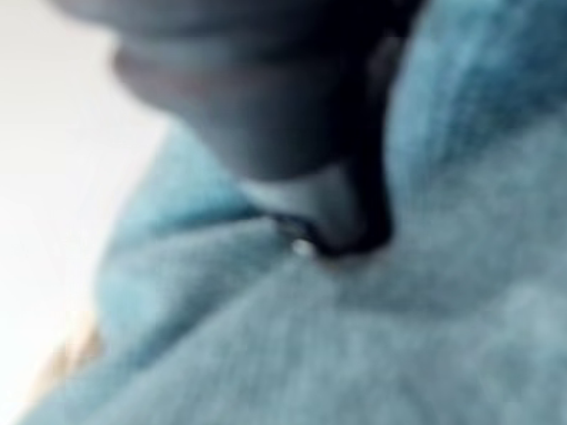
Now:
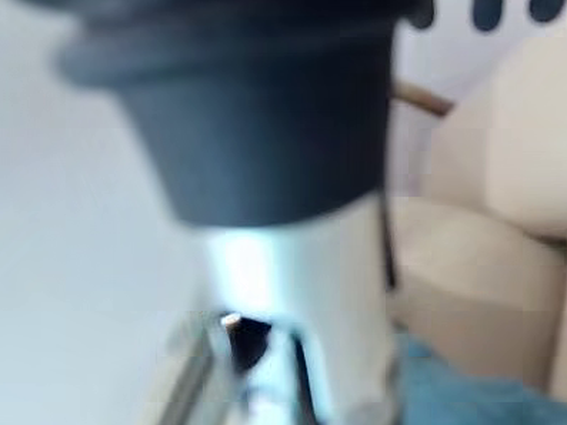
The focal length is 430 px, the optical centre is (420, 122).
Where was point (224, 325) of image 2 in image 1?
moved
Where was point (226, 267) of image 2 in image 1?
moved
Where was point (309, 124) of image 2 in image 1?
on the gripper
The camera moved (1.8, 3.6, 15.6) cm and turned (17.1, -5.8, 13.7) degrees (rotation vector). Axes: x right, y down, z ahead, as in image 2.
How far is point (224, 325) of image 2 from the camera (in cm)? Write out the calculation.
Match in image 1: it moved, so can't triangulate
Depth ≈ 6.8 cm
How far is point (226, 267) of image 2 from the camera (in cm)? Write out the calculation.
Match in image 1: it moved, so can't triangulate
Depth ≈ 6.7 cm
